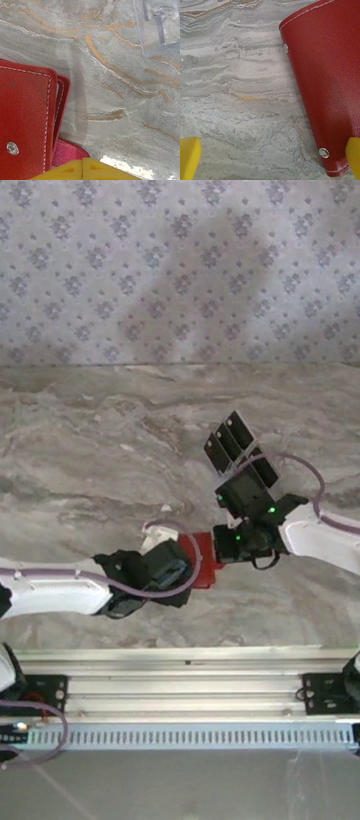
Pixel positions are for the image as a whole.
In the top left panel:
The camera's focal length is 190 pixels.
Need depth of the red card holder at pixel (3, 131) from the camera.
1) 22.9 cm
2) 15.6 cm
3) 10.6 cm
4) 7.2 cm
3) 10.6 cm
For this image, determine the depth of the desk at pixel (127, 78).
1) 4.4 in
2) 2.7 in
1) 4.4 in
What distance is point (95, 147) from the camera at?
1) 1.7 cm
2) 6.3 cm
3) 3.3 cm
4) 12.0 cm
4) 12.0 cm
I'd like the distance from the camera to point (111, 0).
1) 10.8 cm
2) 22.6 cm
1) 10.8 cm
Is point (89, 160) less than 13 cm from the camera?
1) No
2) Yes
2) Yes
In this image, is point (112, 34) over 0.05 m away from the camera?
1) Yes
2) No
1) Yes
